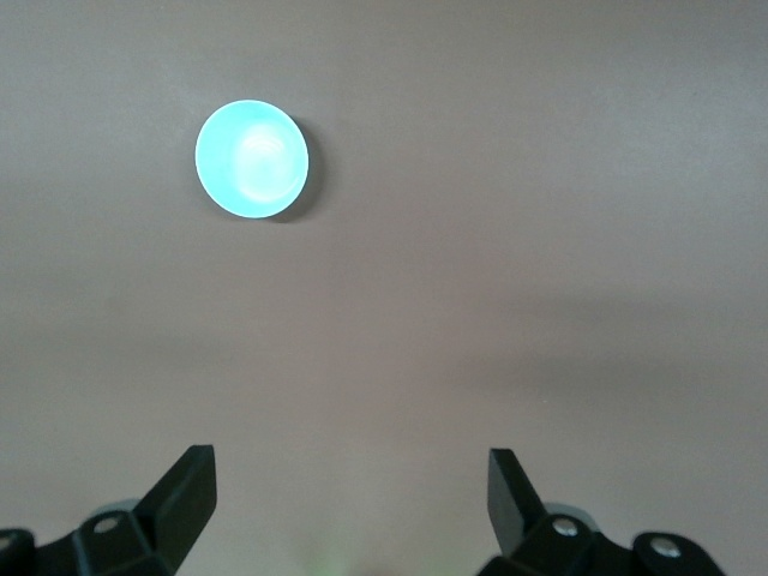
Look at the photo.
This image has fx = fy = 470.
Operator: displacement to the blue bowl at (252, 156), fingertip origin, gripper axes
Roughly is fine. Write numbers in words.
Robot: Fourteen centimetres to the left; seventeen centimetres up; thirty-seven centimetres forward.
